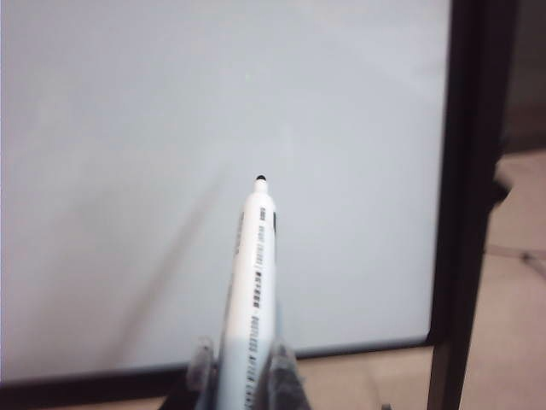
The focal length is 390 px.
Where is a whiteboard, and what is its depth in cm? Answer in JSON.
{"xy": [171, 129], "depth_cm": 28.8}
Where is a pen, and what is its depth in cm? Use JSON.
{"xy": [252, 282], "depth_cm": 12.3}
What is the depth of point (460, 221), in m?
0.32
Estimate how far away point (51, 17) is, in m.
0.25
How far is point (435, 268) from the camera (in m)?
0.35
